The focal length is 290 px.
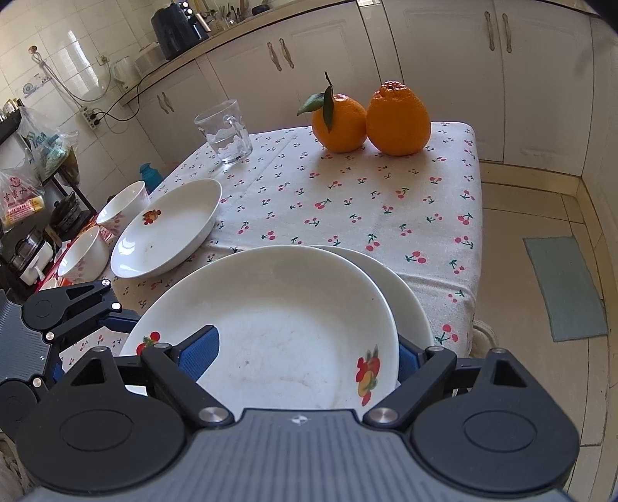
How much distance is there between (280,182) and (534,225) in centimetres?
96.1

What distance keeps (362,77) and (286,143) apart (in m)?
0.728

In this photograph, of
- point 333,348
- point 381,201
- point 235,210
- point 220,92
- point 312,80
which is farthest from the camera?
point 220,92

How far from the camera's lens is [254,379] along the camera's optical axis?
0.153 m

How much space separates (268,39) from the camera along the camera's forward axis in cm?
89.2

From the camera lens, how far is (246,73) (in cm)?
106.7

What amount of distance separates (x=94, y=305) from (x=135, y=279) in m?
0.157

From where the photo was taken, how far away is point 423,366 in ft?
0.272

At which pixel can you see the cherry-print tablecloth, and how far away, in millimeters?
[348, 209], 288 millimeters

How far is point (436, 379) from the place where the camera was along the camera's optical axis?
7.3 cm

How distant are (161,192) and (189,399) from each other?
1.750 feet

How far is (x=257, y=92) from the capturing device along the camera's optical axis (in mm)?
1138

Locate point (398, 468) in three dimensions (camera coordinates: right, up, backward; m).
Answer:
(0.018, -0.037, -0.040)

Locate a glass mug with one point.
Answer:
(226, 133)

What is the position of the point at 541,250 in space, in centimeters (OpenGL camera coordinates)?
(80.7, 5.0, -70.9)

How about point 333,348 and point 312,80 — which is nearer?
point 333,348

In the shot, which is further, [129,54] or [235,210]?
[129,54]

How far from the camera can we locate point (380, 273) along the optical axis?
16.6 centimetres

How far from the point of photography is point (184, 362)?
3.94 inches
